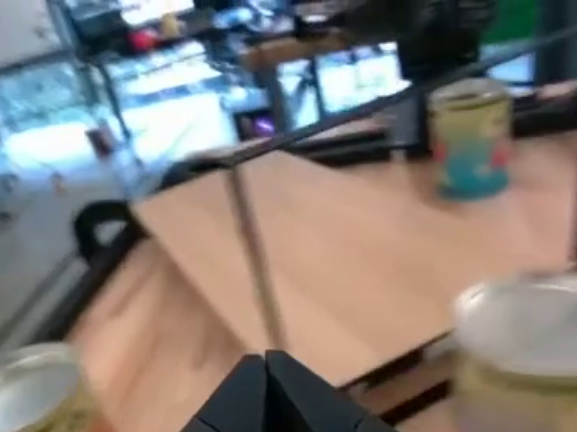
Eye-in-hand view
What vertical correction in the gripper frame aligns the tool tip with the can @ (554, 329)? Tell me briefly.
You'd move 29 mm down.
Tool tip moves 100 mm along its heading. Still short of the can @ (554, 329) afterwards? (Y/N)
N.
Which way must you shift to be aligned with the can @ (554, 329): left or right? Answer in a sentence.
For alignment with the can @ (554, 329), the direction of travel is right.
